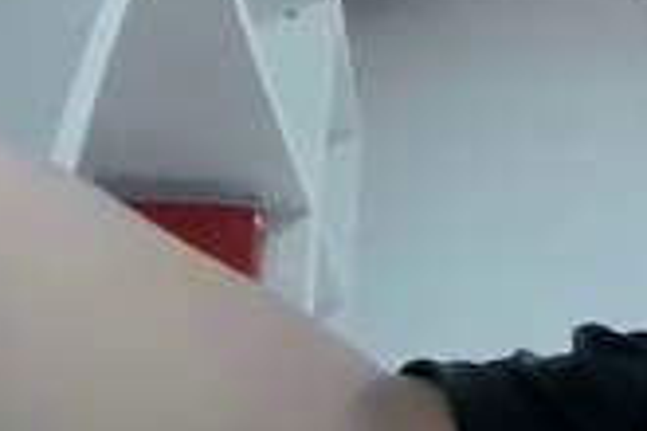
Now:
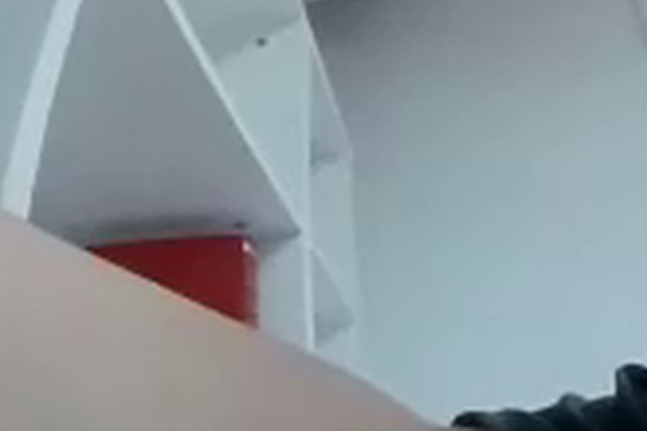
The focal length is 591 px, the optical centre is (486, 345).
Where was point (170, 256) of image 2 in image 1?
[186, 219]
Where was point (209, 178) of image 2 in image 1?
[234, 148]
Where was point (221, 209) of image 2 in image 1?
[241, 181]
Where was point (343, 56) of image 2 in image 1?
[366, 37]
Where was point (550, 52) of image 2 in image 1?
[568, 60]
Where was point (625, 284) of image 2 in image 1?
[615, 298]
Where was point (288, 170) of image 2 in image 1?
[306, 147]
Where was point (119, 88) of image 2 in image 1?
[158, 45]
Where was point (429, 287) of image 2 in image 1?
[421, 279]
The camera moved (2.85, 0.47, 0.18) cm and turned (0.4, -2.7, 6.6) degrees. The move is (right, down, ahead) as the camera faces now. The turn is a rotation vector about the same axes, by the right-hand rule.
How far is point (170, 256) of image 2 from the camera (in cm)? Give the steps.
In image 1: (186, 219)
Lens distortion: too large to triangulate
Depth by eye ≈ 50.5 cm
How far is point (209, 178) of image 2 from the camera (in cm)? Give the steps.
In image 1: (234, 148)
Lens distortion: too large to triangulate
Depth by eye ≈ 47.3 cm
